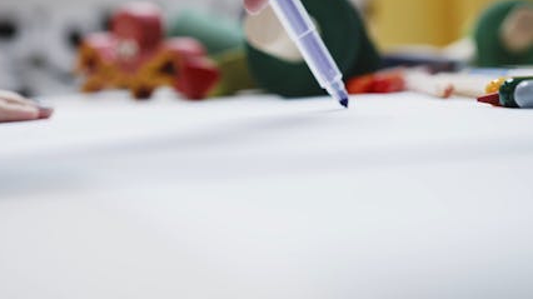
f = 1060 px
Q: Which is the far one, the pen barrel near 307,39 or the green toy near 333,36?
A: green toy
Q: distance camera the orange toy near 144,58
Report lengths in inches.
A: 36.1
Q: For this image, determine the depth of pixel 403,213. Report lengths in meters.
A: 0.433
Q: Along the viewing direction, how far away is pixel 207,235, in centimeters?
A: 42.3
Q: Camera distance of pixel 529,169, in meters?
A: 0.461
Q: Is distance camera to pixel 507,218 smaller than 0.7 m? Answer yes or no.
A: yes
